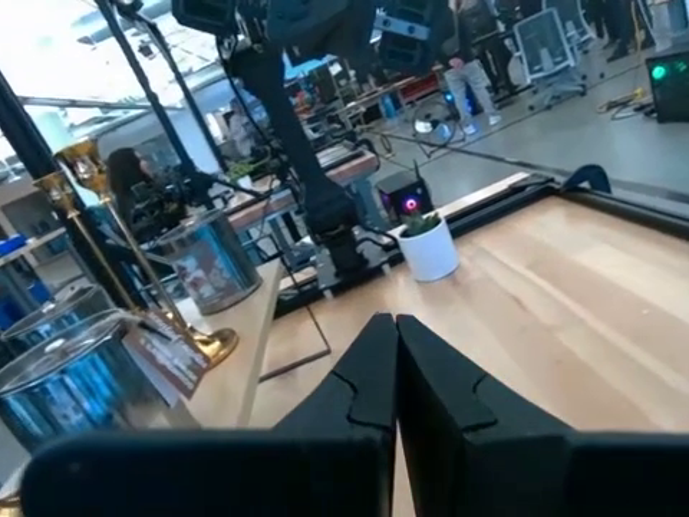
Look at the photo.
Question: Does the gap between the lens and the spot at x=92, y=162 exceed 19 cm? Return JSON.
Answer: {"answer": true}

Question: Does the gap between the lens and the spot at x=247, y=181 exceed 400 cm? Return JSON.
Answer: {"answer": false}

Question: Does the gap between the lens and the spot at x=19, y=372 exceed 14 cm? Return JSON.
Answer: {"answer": true}

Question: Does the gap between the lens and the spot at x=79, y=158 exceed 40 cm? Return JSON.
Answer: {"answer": false}

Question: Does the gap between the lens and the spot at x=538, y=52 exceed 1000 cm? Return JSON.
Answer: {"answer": false}

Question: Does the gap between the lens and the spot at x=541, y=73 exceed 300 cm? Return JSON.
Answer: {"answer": true}

